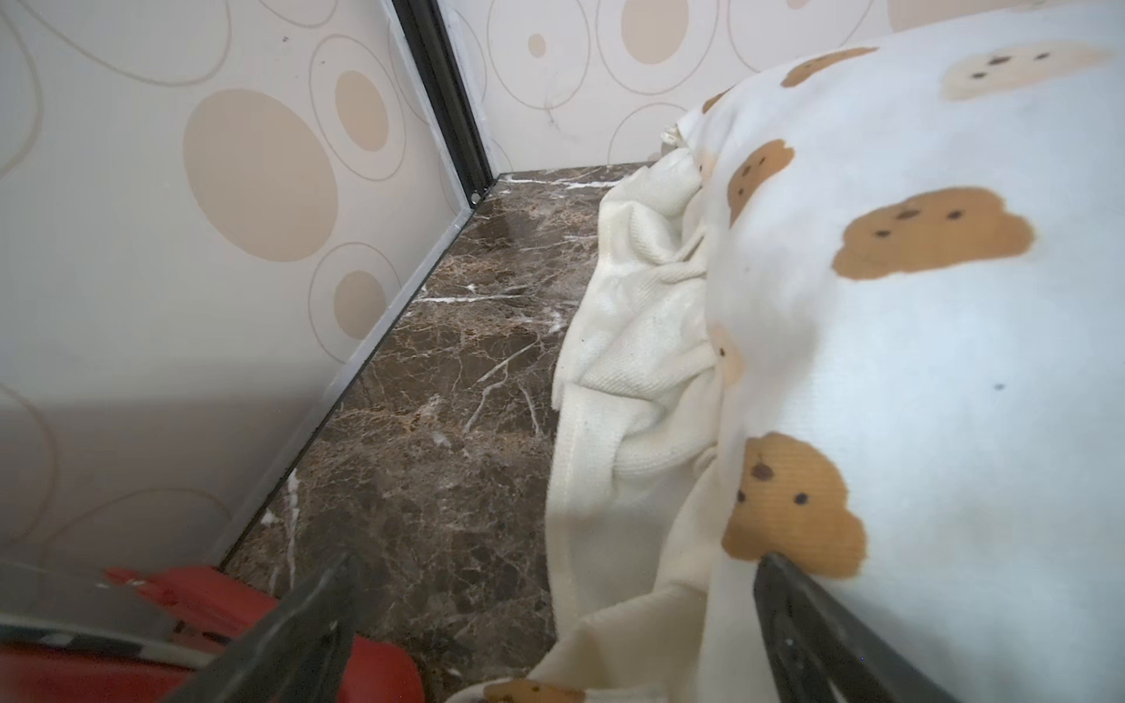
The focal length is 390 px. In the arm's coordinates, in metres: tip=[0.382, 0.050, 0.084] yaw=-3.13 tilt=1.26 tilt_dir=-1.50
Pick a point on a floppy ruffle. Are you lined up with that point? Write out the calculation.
Floppy ruffle: at (633, 340)
Spot straight below the gripper: (599, 641)
Error right in the picture: about 0.031 m
Error up in the picture: about 0.112 m
Picture right, in the arm's axes = (cos(yaw), sin(yaw)) = (cos(-3.13), sin(-3.13)) = (-1.000, -0.012)
Picture up, in the arm's axes = (-sin(yaw), cos(yaw)) = (0.012, -1.000)
Move = error right * picture right + error up * picture up = 0.031 * (-1.000, -0.012) + 0.112 * (0.012, -1.000) = (-0.030, -0.112) m
Target = tip + move = (0.382, 0.050) + (-0.030, -0.112) = (0.352, -0.062) m
Distance to move = sqrt((-0.030)^2 + (-0.112)^2) = 0.116 m
Lined up (within 0.02 m)? 0.116 >= 0.02, so no
